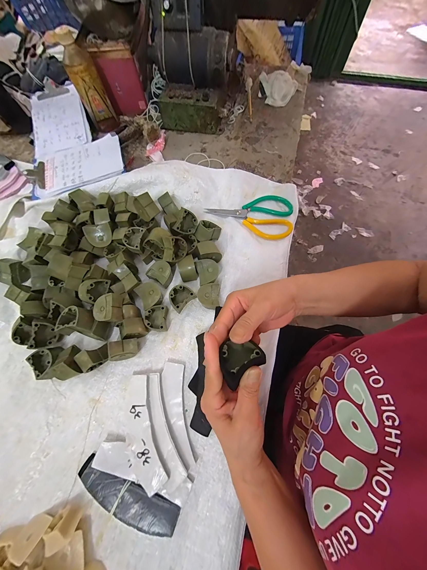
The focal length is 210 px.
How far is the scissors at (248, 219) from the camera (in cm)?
46.1
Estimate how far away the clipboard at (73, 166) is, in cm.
50.2
